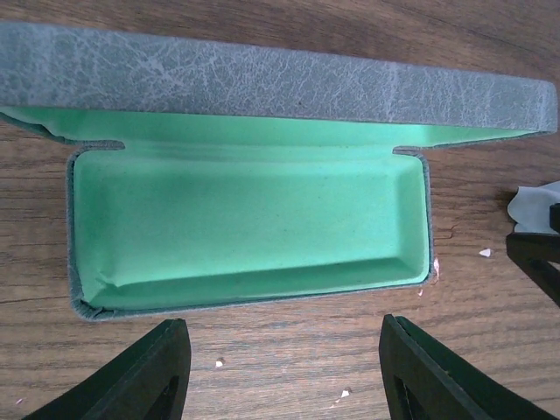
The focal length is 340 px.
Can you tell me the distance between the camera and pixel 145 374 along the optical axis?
67 millimetres

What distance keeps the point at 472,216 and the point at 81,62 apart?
0.673ft

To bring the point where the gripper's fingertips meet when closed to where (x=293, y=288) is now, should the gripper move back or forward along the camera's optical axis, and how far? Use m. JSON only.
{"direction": "forward", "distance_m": 0.061}

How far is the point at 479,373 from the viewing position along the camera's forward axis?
0.201 ft

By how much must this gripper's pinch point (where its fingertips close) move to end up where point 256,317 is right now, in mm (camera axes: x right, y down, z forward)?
(-13, 15, 69)

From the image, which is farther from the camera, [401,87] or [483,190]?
[483,190]

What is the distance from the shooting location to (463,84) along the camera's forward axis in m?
0.097

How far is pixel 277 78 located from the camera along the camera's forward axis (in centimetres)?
8.0

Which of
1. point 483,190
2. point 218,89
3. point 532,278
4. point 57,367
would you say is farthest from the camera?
point 483,190

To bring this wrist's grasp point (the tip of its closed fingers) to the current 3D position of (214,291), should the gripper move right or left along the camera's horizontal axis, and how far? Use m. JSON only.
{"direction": "left", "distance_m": 0.031}

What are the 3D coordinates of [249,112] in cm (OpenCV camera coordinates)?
(-0.8, -2.3, 7.9)

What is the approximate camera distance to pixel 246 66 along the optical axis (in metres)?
0.078

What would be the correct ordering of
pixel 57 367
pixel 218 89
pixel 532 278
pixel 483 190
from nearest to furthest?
pixel 218 89
pixel 57 367
pixel 532 278
pixel 483 190

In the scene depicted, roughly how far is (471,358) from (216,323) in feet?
0.500

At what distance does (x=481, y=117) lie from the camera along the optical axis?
9.9 cm

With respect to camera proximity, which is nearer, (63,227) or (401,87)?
(401,87)

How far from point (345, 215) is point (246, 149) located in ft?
0.200

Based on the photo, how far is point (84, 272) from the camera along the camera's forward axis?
13.3 centimetres

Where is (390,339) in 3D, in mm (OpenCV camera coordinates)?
(27, 32, 87)

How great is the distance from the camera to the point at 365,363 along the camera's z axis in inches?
7.10

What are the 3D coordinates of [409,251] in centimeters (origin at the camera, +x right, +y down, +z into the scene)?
(6.5, 2.0, 17.7)

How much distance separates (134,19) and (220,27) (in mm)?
37

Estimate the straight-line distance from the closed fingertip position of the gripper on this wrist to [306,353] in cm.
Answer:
8.5

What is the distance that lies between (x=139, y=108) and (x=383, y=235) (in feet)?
0.464

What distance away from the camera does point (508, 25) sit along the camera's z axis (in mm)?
211

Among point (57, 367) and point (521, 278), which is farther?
point (521, 278)
